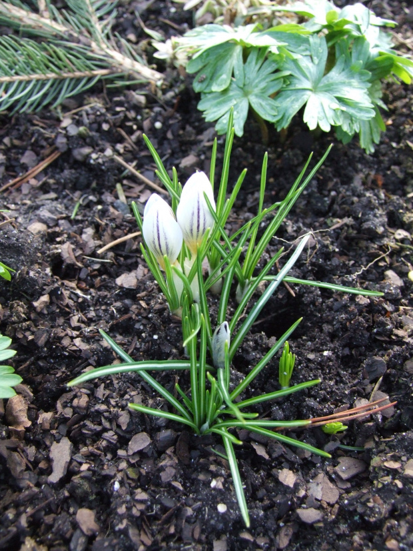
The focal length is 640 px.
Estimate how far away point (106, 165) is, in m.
0.39
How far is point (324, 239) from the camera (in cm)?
34.9
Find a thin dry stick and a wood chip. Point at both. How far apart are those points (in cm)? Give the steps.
Thin dry stick: at (356, 415), depth ~ 28.4 cm
Wood chip: at (60, 459), depth ~ 27.1 cm
Offset in the image plane ~ 13.0 cm
Depth offset = 28.4 - 27.1 = 1.3 cm
Total distance = sqrt(offset in the image plane**2 + depth offset**2) = sqrt(13.0**2 + 1.3**2) = 13.1 cm
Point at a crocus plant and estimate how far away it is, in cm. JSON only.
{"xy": [192, 301], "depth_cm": 29.4}
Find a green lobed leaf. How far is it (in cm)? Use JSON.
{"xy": [324, 92], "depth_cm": 34.9}
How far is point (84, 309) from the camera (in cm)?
32.5
